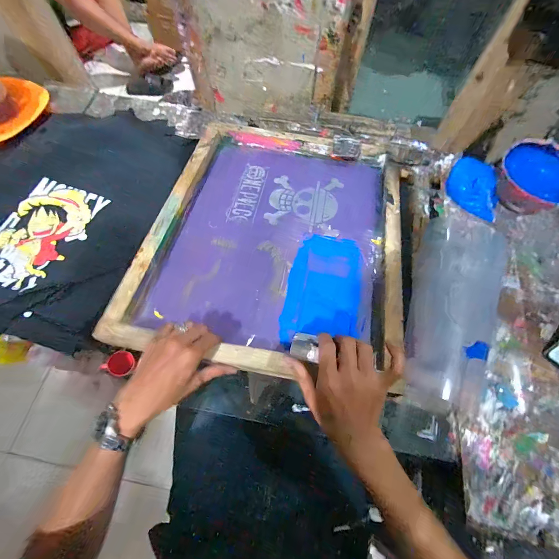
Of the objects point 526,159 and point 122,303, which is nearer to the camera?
point 122,303

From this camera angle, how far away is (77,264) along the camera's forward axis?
22.09 inches

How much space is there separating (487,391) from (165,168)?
2.692 ft

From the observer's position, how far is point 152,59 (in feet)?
5.165

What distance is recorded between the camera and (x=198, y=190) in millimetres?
569

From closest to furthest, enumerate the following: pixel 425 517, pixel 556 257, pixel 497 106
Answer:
pixel 425 517 → pixel 556 257 → pixel 497 106

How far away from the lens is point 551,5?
554mm

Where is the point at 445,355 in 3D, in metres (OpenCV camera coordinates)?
(0.301, 0.138, 0.501)

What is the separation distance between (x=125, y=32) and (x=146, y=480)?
2.101 m

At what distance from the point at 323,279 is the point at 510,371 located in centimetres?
37.0

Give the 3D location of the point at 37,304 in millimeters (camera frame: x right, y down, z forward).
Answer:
(-444, 47, 514)

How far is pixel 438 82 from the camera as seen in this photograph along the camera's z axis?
77.4cm

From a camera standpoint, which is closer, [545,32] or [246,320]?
[246,320]

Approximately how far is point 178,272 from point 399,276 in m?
0.388

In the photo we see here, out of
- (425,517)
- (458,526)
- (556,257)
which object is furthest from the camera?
(556,257)

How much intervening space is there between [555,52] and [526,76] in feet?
0.172

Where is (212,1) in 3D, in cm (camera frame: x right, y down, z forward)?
(-14.2, -59.2, 59.4)

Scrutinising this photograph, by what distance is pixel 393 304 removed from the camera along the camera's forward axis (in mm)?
451

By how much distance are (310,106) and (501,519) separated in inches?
35.52

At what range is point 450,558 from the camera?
291 mm

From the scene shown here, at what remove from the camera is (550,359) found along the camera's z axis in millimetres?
506

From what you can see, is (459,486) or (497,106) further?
(497,106)

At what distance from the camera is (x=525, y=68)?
2.063ft
